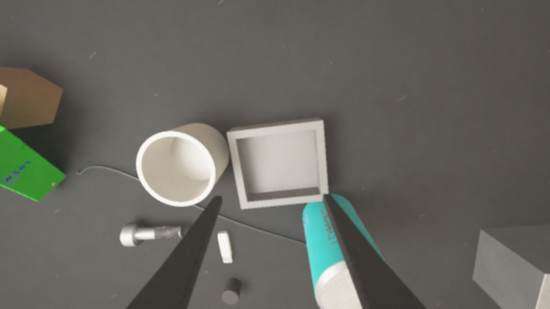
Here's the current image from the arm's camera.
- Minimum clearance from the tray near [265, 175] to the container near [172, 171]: 0.9 cm
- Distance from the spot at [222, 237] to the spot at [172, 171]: 11.1 cm
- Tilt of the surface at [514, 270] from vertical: 0°
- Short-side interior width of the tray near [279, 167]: 7.6 cm
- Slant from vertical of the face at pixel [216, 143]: 1°
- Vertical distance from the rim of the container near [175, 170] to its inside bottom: 5.7 cm
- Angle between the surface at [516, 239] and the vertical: 0°
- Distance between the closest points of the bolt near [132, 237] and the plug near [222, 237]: 4.4 cm
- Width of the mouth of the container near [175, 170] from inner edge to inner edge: 6.8 cm
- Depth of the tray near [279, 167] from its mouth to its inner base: 2.2 cm
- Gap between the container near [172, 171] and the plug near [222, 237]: 7.7 cm
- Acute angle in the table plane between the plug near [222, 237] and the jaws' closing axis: 85°
